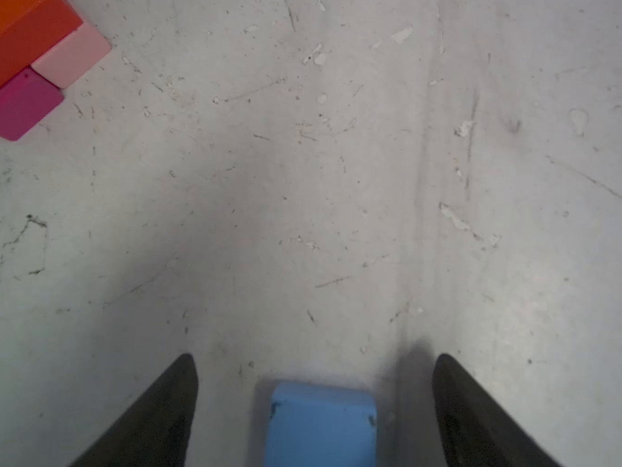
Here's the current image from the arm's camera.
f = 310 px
Pushing the magenta block at x=19, y=110 leftward: does that bring it nearer the image centre? no
Someone facing the camera is told to glance toward the pink block at x=74, y=54. With 12 o'clock straight ahead, should they glance nearer 9 o'clock or 3 o'clock? 3 o'clock
